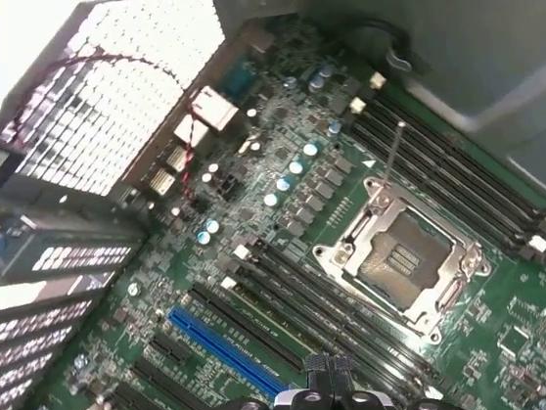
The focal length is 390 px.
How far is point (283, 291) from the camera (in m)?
0.25
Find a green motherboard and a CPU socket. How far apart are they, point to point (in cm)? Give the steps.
Green motherboard: at (506, 354), depth ≈ 25.5 cm
CPU socket: at (401, 259), depth ≈ 25.3 cm
Difference in the image plane ≈ 9.5 cm
Depth difference = 25.5 - 25.3 = 0.2 cm
Straight-line distance = sqrt(difference in the image plane^2 + depth difference^2) = sqrt(9.5^2 + 0.2^2) = 9.5 cm
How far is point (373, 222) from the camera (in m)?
0.25
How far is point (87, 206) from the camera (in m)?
0.20
